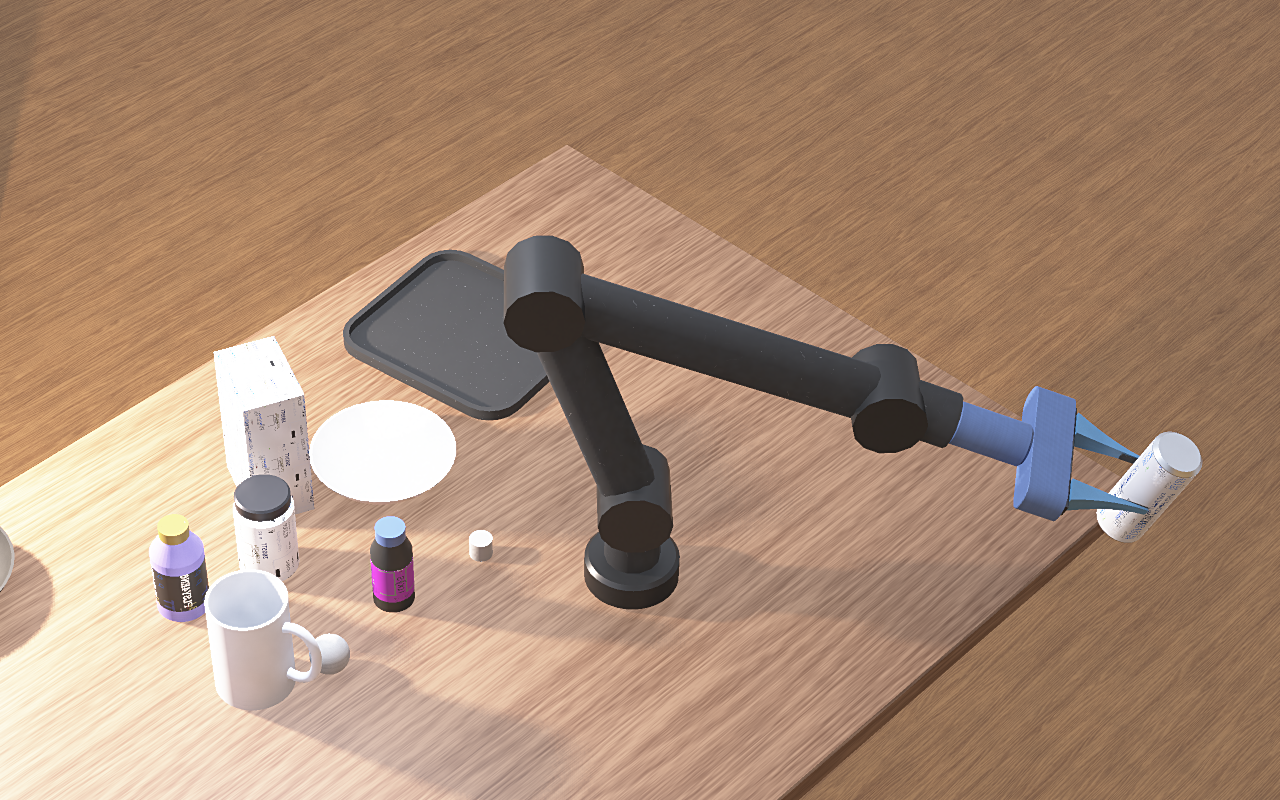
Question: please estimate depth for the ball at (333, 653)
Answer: 7.9 feet

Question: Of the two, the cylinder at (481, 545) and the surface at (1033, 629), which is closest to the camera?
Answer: The cylinder at (481, 545)

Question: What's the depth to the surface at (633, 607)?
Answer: 8.2 feet

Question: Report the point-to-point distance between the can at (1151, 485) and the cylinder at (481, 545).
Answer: 2.2 feet

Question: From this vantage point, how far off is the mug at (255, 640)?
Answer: 7.6 feet

